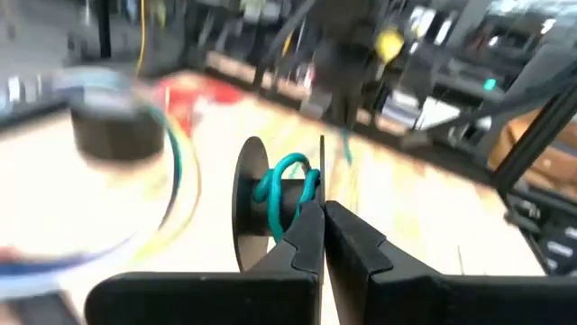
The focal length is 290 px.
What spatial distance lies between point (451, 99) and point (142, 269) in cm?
93.6

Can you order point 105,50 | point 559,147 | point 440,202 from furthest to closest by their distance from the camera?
point 105,50 > point 559,147 > point 440,202

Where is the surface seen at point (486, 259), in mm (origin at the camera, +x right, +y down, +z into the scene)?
(273, 131, 405)

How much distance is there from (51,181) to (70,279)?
13.9cm

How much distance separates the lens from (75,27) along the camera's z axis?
3.052m

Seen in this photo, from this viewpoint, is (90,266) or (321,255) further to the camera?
(90,266)

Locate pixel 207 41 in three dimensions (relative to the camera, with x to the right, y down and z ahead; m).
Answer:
(-0.809, -1.208, 2.819)

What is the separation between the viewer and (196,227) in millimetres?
313

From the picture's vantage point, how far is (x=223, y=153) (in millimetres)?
441

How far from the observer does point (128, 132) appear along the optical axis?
1.115 feet

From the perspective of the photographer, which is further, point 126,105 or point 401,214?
point 401,214

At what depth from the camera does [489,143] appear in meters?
1.397

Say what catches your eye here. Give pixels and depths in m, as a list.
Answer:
- spool [257, 212]: 0.128 m

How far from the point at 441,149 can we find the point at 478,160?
0.301 feet

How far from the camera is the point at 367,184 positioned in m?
0.481

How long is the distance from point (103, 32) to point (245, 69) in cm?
251.0

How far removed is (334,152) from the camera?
542 millimetres

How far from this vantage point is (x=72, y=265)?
235mm
